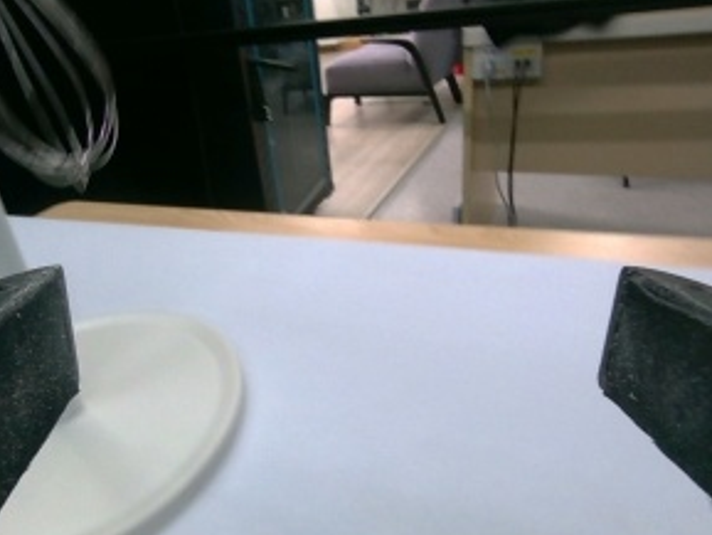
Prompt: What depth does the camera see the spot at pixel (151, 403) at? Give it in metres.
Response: 0.30

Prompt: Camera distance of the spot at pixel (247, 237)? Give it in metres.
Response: 0.52

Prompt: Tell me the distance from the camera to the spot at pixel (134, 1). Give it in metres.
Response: 1.27

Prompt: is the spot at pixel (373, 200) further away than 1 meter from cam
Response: Yes

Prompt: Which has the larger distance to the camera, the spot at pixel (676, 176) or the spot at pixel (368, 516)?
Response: spot at pixel (676, 176)

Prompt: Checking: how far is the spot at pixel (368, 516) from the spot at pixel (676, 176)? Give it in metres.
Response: 1.46

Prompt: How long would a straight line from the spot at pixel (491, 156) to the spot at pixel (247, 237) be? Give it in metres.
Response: 1.18

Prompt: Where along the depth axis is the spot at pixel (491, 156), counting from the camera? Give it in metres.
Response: 1.55

